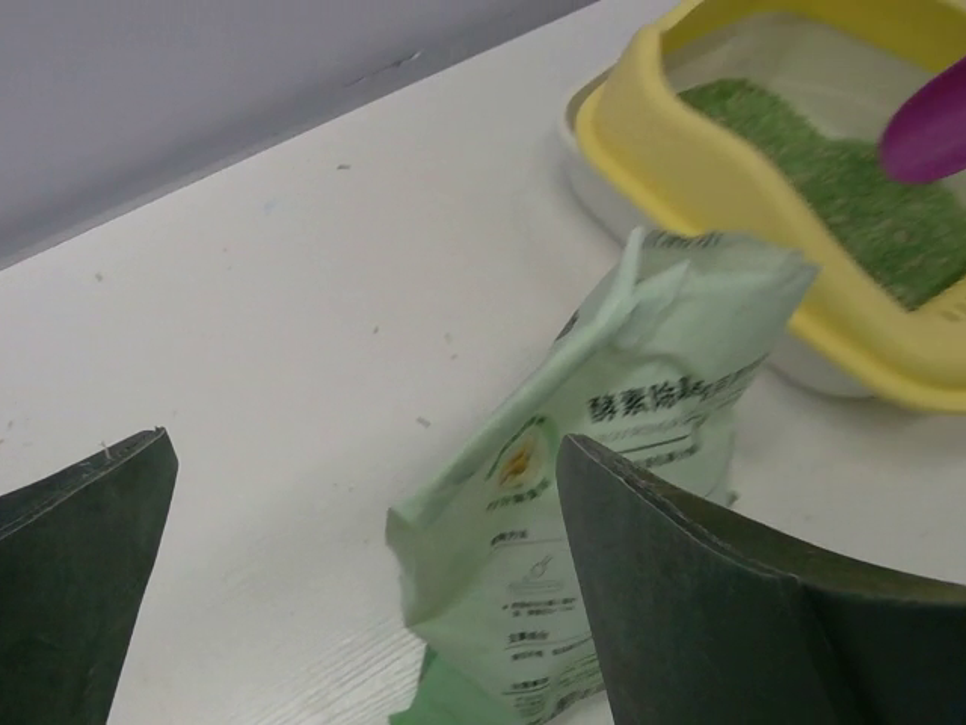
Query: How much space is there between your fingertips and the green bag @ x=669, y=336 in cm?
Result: 18.0
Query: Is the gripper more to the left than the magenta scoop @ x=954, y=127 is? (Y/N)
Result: Y
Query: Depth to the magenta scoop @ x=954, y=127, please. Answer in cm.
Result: 36.9
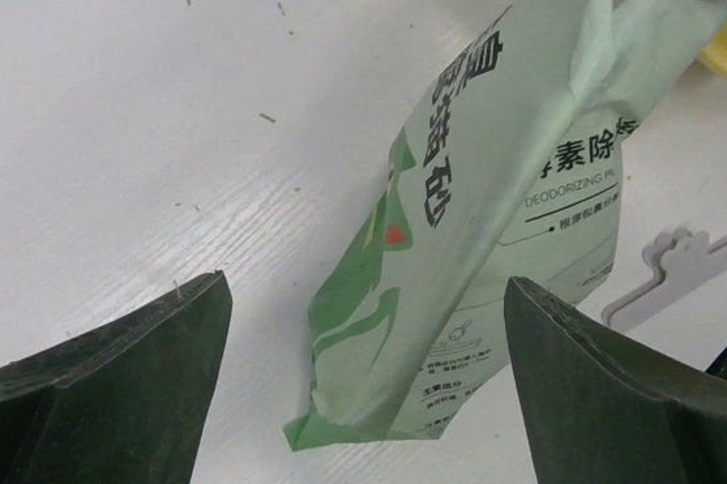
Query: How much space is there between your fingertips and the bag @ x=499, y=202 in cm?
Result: 4.7
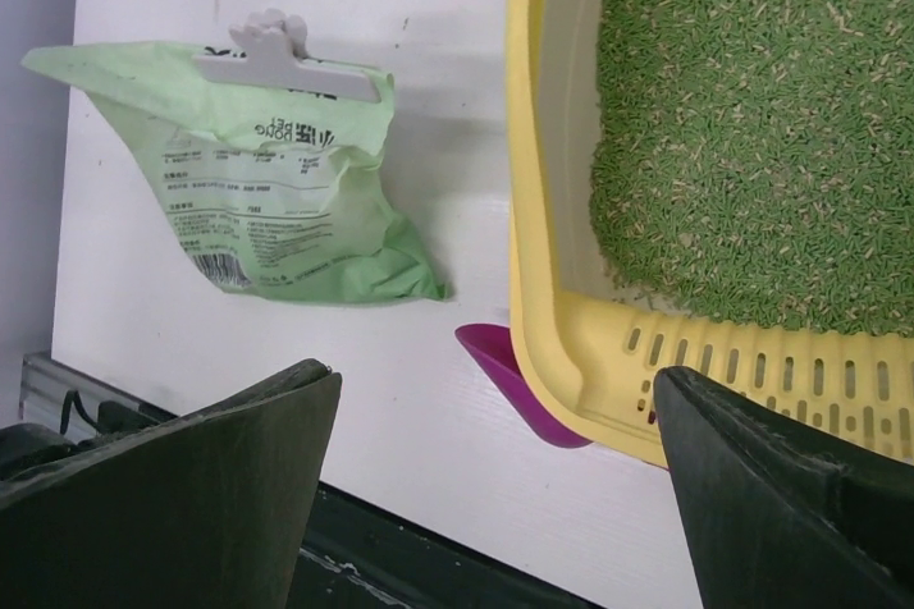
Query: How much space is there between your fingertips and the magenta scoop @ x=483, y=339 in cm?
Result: 22.4
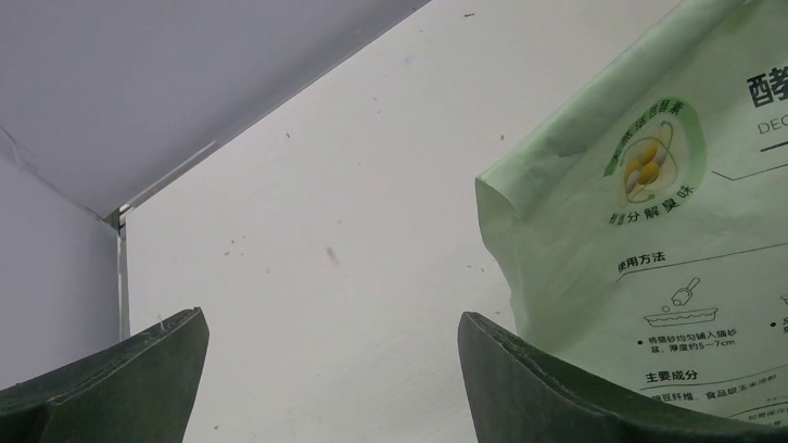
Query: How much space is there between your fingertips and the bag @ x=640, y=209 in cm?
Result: 12.9
